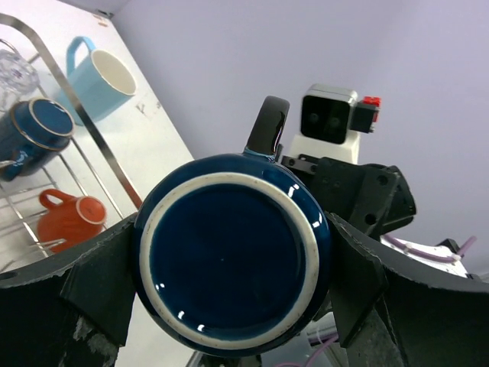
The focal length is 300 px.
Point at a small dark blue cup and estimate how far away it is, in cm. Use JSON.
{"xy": [34, 130], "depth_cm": 30.5}
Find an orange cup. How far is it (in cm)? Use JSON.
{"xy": [72, 218], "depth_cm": 32.4}
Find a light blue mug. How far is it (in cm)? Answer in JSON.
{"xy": [95, 80], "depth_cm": 42.8}
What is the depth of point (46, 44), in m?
0.520
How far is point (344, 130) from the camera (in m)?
0.247
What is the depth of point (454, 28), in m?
0.606
